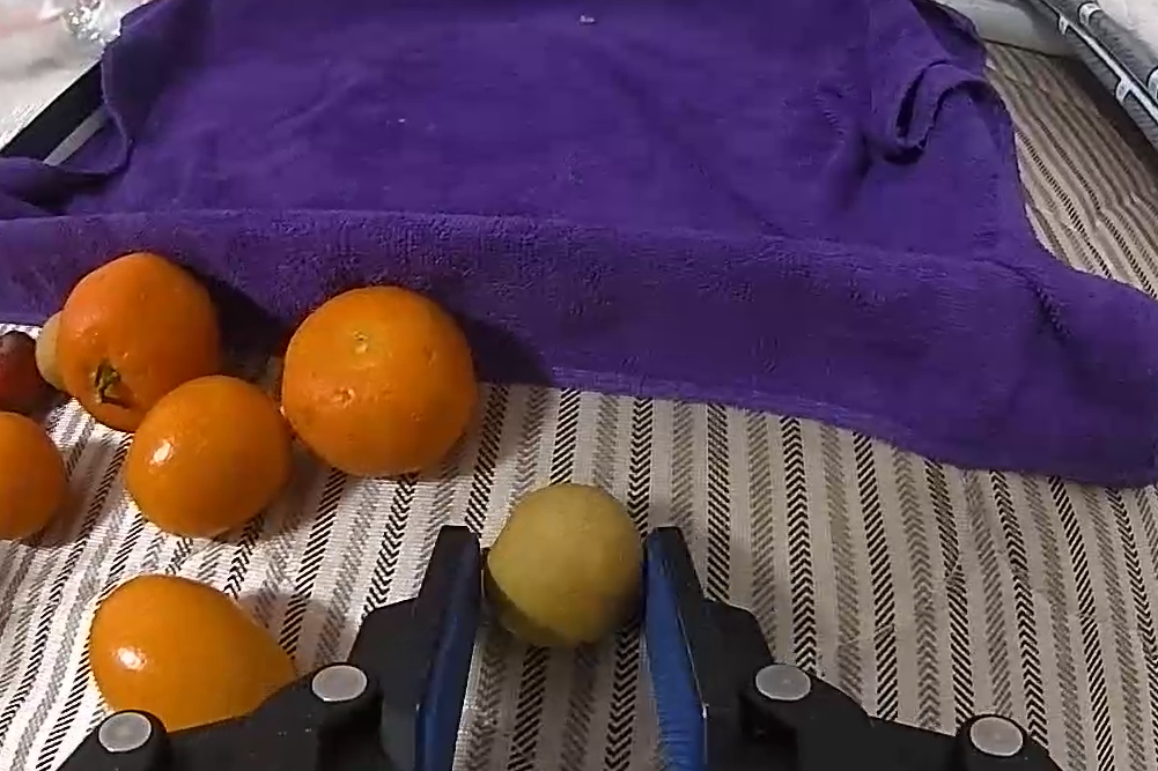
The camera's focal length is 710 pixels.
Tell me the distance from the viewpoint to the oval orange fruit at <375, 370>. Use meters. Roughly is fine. 0.13
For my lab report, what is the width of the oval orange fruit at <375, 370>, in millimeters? 38
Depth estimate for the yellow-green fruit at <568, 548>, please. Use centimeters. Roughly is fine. 11
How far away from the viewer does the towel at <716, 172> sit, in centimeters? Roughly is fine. 19
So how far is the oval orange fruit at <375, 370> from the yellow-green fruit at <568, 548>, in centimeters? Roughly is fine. 5
